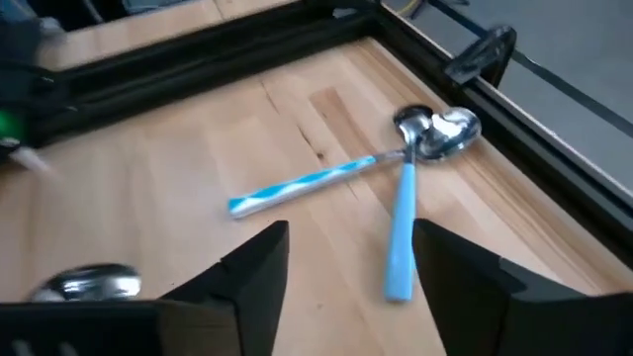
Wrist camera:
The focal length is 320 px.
Work out how much farther the surface at (593, 106) lies from the camera than the surface at (372, 15) does.
The distance from the camera to the surface at (593, 106) exceeds that to the surface at (372, 15) by 1112 millimeters.
I'm wondering how far the surface at (345, 150) is from the surface at (178, 31).
The straight-line distance between the surface at (178, 31) and the surface at (345, 150) is 241 millimeters.
Straight-line distance, the surface at (593, 106) to the surface at (425, 63)?
The direct distance between the surface at (593, 106) and the surface at (425, 63) works out to 1633 millimeters.
Which one is deeper in the image, the surface at (425, 63) or the surface at (178, 31)?
Of the surface at (178, 31) and the surface at (425, 63), the camera is farther from the surface at (178, 31).
